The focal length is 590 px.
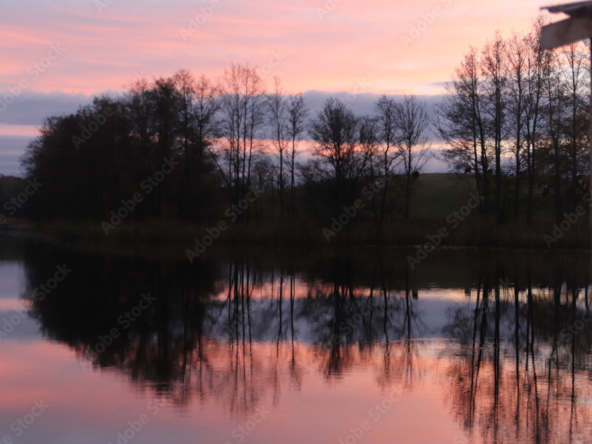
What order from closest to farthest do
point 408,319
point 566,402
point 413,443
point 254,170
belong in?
point 413,443
point 566,402
point 408,319
point 254,170

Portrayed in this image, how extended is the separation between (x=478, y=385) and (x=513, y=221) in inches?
1274

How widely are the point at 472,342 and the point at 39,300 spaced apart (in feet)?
36.9

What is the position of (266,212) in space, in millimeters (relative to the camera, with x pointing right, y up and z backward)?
(-3550, 1102, -70261)

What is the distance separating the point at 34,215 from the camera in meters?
65.4

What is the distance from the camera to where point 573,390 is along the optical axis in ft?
26.5

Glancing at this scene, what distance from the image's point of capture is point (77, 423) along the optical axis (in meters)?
6.73

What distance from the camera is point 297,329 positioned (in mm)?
12542

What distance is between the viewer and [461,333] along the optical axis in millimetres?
12076

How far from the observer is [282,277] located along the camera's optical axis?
21838mm

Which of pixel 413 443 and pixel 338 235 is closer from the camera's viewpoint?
pixel 413 443

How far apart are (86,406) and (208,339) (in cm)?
402

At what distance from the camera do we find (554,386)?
826cm

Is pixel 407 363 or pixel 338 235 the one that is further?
pixel 338 235

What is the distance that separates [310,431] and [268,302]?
9.47 metres

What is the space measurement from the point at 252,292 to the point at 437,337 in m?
7.58

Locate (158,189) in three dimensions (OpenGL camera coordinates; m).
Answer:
(-11.83, 2.81, -51.08)

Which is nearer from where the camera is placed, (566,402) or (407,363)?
(566,402)

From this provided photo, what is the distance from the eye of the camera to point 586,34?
4.37 m

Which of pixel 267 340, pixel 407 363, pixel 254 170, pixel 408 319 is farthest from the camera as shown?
pixel 254 170

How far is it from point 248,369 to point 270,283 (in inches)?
441

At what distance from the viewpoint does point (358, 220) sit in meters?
44.4

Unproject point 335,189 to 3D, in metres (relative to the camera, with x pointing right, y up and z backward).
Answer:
(3.11, 2.55, -46.50)
